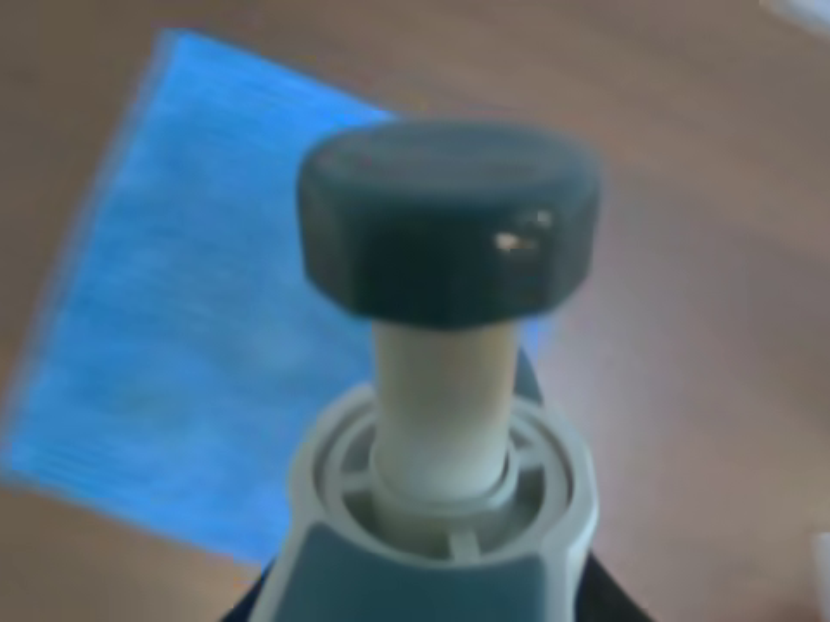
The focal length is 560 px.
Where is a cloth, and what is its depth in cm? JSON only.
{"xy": [187, 365], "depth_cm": 35.3}
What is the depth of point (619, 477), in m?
0.38
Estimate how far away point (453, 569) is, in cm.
6.9
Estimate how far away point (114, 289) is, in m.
0.35
